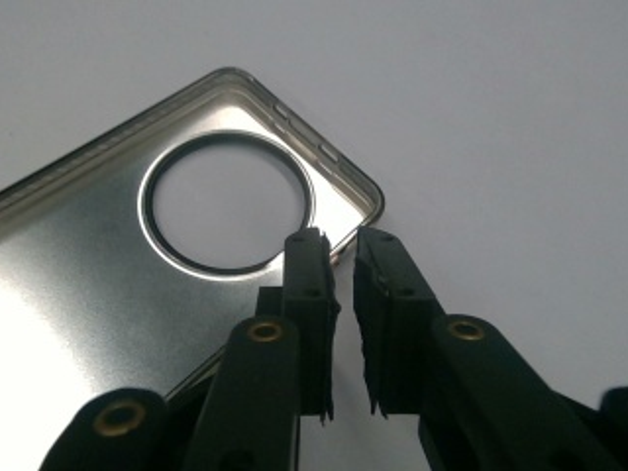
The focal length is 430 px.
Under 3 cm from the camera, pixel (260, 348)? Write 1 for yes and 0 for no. 0
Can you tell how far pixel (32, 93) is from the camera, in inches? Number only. 6
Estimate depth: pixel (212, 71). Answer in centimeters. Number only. 17
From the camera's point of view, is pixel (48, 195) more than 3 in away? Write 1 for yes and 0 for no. 1
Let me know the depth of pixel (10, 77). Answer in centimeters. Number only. 15
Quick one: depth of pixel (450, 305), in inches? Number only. 6
